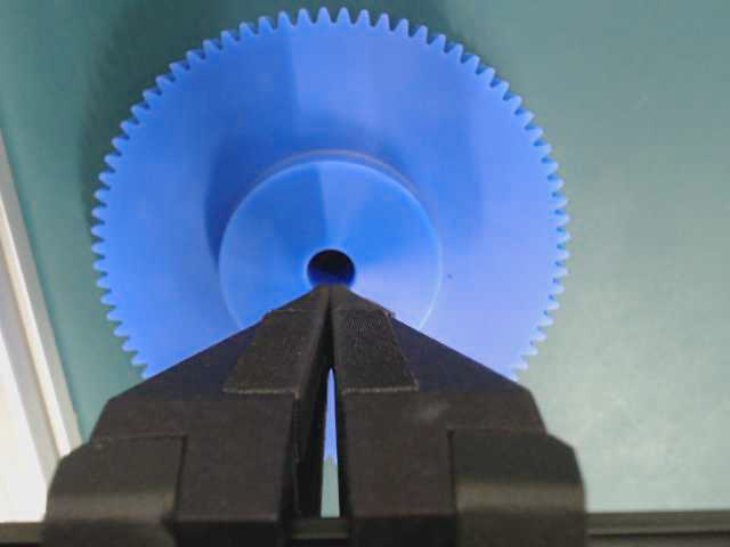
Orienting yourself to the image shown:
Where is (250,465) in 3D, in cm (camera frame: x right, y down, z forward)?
(-1.2, 2.4, 8.8)

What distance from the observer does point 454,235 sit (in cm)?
20.5

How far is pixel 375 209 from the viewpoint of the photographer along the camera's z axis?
0.637 feet

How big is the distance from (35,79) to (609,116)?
163 mm

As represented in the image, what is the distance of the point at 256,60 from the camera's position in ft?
0.626

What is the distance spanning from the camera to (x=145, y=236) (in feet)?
0.673

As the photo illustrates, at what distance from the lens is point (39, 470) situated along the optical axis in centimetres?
21.3

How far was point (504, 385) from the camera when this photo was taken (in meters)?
0.099

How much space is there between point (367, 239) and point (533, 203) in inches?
1.89

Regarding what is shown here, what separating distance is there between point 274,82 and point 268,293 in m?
0.057

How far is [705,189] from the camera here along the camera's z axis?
0.214m

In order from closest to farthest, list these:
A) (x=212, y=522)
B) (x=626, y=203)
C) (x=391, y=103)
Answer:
(x=212, y=522) → (x=391, y=103) → (x=626, y=203)

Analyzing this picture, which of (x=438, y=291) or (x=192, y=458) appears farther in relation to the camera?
(x=438, y=291)

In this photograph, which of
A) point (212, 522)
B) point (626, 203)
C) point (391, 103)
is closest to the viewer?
point (212, 522)

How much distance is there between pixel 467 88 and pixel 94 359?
0.466 feet

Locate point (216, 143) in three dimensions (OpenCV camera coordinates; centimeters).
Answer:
(-3.7, -3.4, 19.7)

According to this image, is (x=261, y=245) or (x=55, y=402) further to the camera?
(x=55, y=402)

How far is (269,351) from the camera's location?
11.6 centimetres

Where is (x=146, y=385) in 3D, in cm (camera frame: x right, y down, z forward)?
(-2.9, 1.6, 10.1)

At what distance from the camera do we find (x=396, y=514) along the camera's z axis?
0.077 m

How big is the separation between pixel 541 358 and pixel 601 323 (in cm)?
2.2

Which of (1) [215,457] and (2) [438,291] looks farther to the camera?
(2) [438,291]
